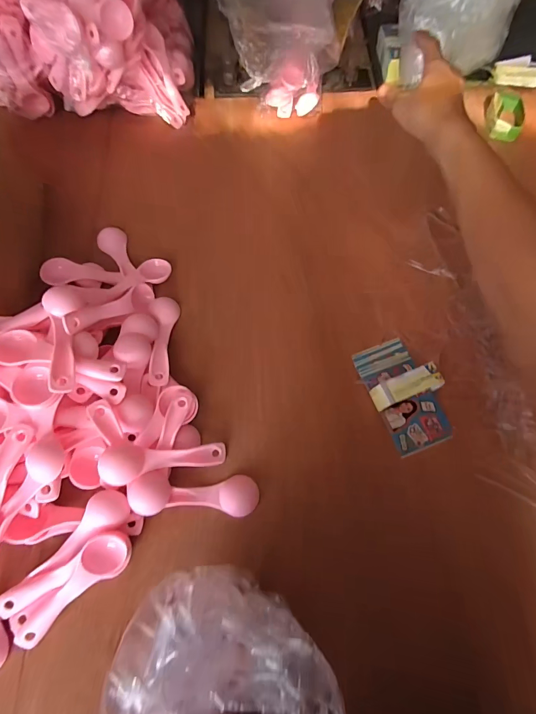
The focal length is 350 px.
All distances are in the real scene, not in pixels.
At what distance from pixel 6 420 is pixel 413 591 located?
1.263 feet

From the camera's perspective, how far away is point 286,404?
1.208 feet

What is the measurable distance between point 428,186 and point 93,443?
1.663ft

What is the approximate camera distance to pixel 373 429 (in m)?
0.36

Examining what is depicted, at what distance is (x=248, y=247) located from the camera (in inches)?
17.65

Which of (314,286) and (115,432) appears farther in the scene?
(314,286)

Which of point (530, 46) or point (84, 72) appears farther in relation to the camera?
point (530, 46)

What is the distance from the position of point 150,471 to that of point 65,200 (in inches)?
15.51

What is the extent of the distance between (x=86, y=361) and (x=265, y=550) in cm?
24.0

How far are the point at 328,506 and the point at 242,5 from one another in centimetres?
66.0

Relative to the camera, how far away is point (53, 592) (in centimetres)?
30.1

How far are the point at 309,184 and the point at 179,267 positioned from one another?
21.7 centimetres

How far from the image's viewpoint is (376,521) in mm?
335

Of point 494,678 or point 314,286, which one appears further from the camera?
point 314,286

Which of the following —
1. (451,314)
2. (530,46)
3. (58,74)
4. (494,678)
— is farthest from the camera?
(530,46)

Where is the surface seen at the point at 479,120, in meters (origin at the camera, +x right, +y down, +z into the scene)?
(0.317, -0.355, 0.527)

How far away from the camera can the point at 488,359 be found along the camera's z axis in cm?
38.2

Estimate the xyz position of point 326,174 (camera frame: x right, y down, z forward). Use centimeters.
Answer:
(8.2, -25.7, 49.3)

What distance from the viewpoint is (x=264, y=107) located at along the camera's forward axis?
0.53m

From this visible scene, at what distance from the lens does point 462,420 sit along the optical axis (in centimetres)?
36.9

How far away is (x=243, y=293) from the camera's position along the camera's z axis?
16.66 inches

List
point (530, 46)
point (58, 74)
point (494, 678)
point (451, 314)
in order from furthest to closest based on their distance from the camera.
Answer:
1. point (530, 46)
2. point (58, 74)
3. point (451, 314)
4. point (494, 678)

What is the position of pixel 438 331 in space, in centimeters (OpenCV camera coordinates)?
(19.1, -2.9, 39.4)
